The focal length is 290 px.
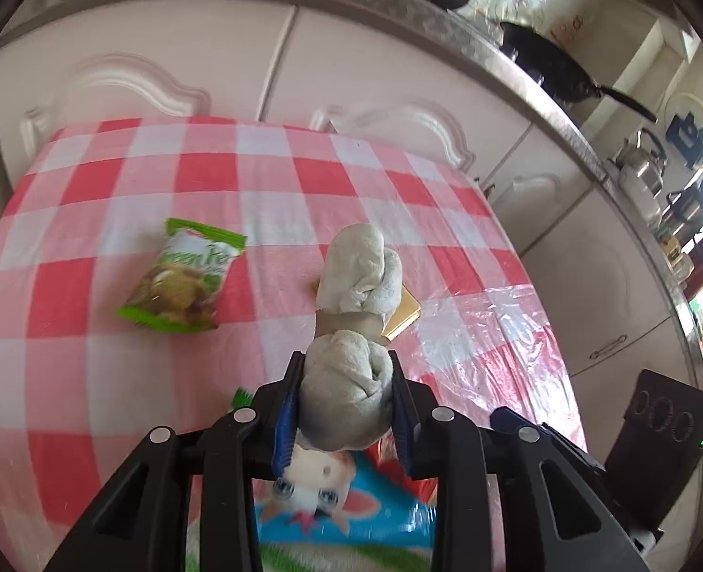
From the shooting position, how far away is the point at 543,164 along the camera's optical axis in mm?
470

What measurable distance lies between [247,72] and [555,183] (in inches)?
26.59

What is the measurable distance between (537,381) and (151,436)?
32.1cm

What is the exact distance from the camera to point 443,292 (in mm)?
251

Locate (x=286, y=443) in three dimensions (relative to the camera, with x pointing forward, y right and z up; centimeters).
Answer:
(7.8, -2.0, -4.9)

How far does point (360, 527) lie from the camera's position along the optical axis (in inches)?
3.94

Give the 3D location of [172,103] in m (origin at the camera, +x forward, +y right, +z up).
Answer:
(0.228, -0.201, 0.205)

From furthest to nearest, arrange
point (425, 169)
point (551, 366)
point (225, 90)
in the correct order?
point (425, 169), point (551, 366), point (225, 90)

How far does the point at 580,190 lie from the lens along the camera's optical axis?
582mm

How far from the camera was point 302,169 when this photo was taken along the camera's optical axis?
0.868ft

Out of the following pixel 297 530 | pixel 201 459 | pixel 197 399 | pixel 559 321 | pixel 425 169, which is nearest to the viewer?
pixel 201 459

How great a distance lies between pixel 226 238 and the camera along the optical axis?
16.9 centimetres

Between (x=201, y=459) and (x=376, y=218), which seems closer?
(x=201, y=459)

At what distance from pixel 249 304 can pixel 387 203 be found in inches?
7.04

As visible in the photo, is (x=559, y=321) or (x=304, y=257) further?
(x=559, y=321)

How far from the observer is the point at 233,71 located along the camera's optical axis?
0.743 feet

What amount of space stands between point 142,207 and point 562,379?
1.512 ft

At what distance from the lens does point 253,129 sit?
0.272 meters

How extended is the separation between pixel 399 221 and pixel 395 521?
9.91 inches

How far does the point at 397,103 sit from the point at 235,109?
20.2 cm

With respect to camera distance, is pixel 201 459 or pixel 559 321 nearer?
pixel 201 459

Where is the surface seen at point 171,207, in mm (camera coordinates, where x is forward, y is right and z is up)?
(184, -138, 61)

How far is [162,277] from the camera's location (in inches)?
5.14
